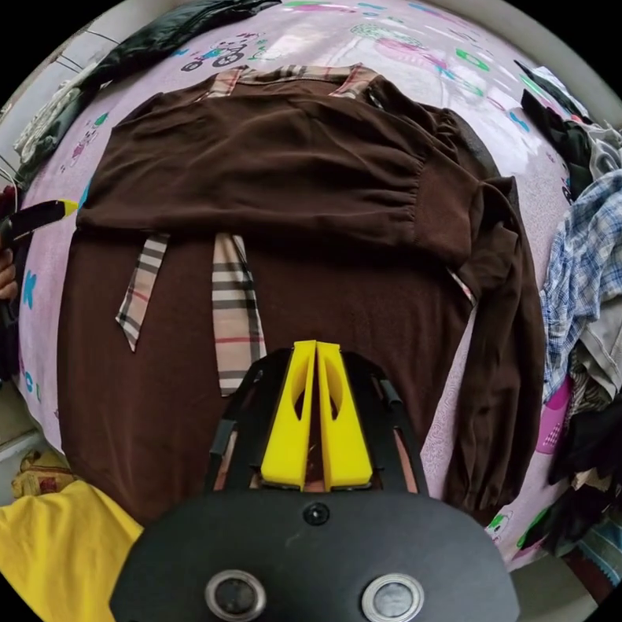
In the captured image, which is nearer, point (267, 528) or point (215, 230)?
point (267, 528)

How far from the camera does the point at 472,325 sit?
201 millimetres

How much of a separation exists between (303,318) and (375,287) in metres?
0.071

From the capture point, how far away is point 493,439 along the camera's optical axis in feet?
0.623

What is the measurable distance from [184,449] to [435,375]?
0.288 m

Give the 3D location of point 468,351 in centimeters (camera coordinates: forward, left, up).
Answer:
(20.0, -17.1, -3.8)

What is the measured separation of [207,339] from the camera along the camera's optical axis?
20.1 centimetres

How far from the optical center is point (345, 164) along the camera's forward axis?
19.2 cm

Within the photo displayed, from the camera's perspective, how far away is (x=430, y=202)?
18.6cm

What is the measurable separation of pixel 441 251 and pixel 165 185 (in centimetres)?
31.4

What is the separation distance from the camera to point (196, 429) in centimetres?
19.7

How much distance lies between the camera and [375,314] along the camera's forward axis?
0.197 m

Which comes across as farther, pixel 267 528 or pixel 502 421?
pixel 502 421

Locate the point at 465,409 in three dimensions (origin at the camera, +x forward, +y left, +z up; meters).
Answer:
(0.188, -0.170, -0.101)

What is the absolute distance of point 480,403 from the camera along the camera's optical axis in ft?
0.599

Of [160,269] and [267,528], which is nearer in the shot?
[267,528]

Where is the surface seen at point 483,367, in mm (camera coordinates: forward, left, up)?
(182, -180, -53)

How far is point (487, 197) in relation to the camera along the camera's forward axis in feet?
0.589

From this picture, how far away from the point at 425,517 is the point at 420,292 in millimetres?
191

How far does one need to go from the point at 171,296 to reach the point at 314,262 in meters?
0.151

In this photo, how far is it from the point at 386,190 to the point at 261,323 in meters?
0.177
